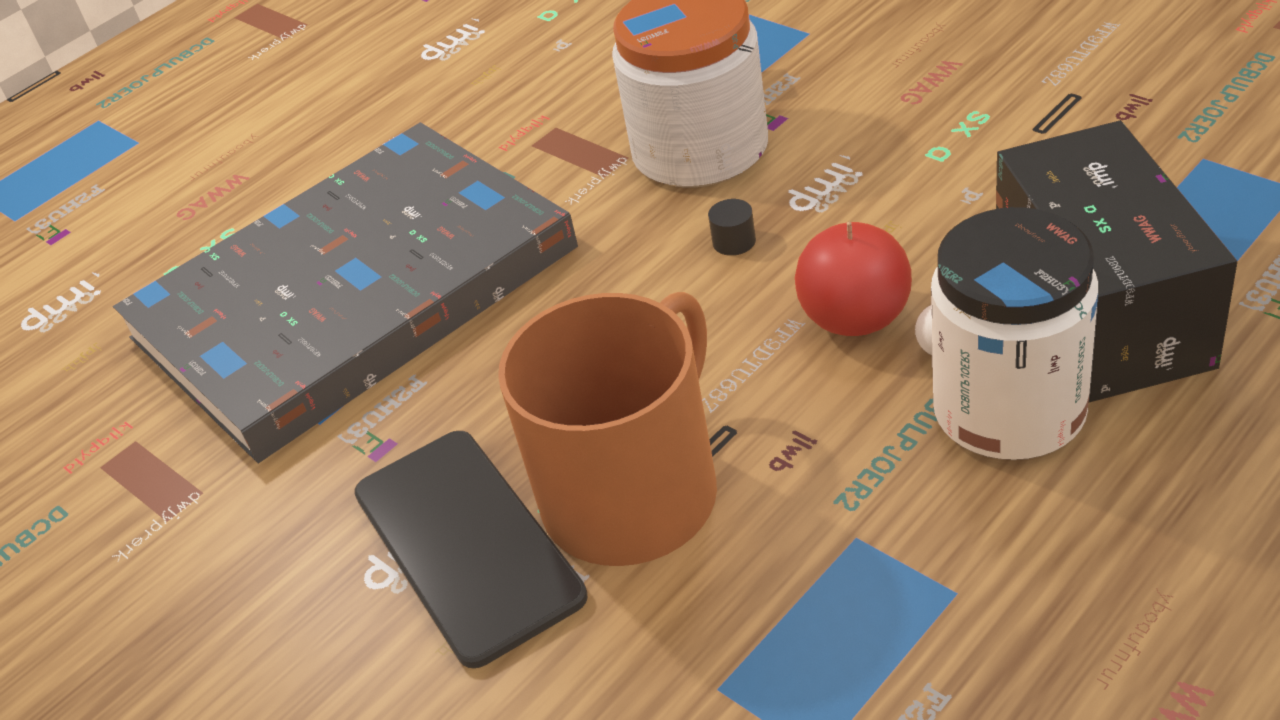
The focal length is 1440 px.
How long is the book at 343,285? Around 233 mm
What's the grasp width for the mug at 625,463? Around 89 mm
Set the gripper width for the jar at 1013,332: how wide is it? Around 73 mm
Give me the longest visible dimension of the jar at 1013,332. Around 121 mm
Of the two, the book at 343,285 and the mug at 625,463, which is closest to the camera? The mug
